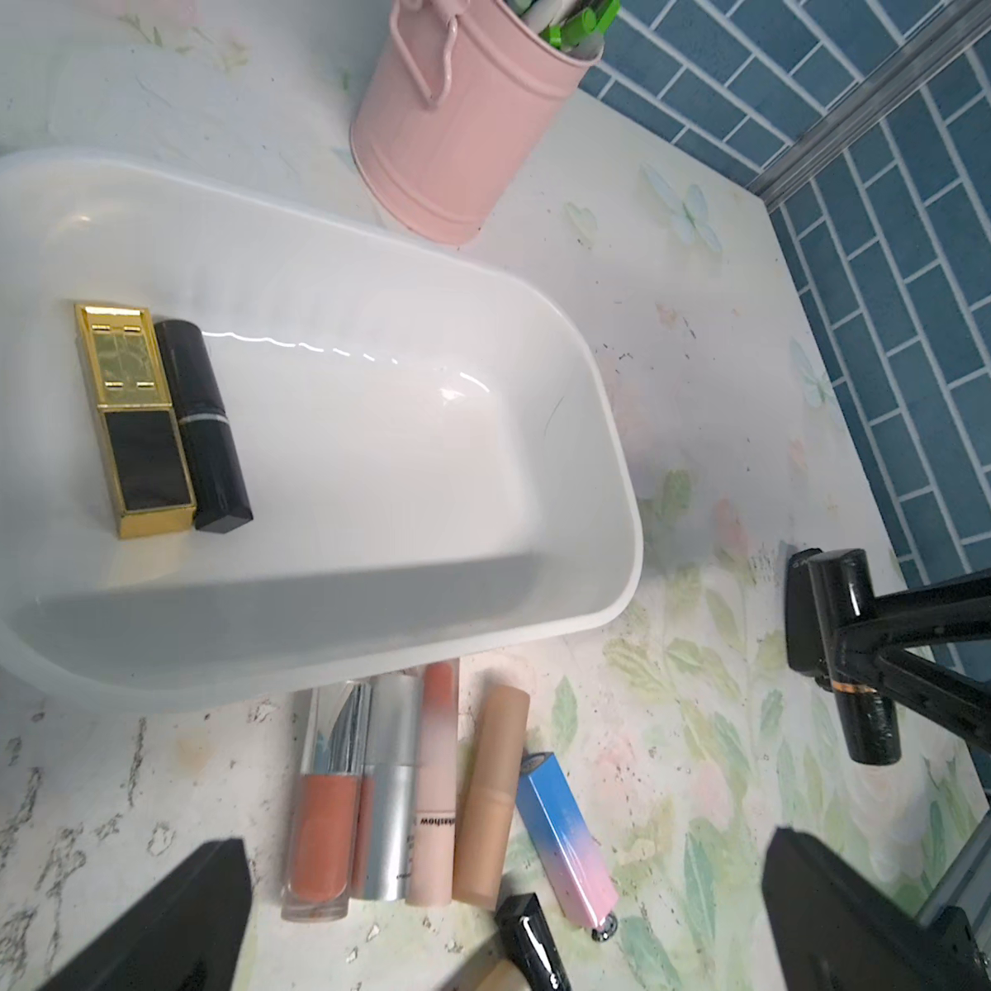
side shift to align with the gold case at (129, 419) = left: 13 centimeters
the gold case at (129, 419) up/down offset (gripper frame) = up: 3 centimeters
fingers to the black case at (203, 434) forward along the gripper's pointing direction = 13 centimeters
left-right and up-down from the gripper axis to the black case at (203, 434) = left: 11 centimeters, up: 3 centimeters
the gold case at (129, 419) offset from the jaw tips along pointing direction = 12 centimeters
